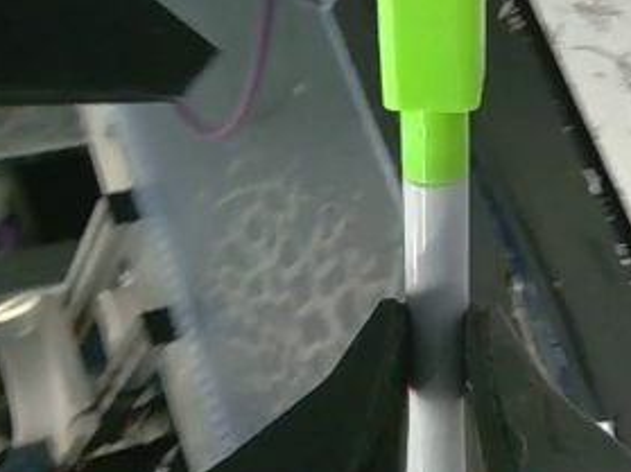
I'd like the distance from the camera to the surface at (444, 240).
Options: 134 millimetres | 282 millimetres

134 millimetres

Work out how far the surface at (247, 416) is from the surface at (591, 446).
Options: 930 millimetres | 645 millimetres

645 millimetres

Depth reading at the surface at (37, 319)?
Options: 1986 millimetres | 3652 millimetres | 1080 millimetres

1080 millimetres

What's the depth to the surface at (211, 389)?
Options: 1310 millimetres | 765 millimetres

765 millimetres

Which of the surface at (611, 105) and the surface at (591, 446) is at the front, depth-wise?
Options: the surface at (611, 105) | the surface at (591, 446)

the surface at (591, 446)

Depth estimate for the surface at (247, 416), please.
Options: 344 millimetres | 713 millimetres

713 millimetres

How far would I have to move to get from the surface at (611, 105) to the surface at (211, 389) in a straight line?
Options: 1043 millimetres | 490 millimetres

490 millimetres

depth of the surface at (209, 105)
Options: 665 millimetres | 340 millimetres | 1300 millimetres

665 millimetres

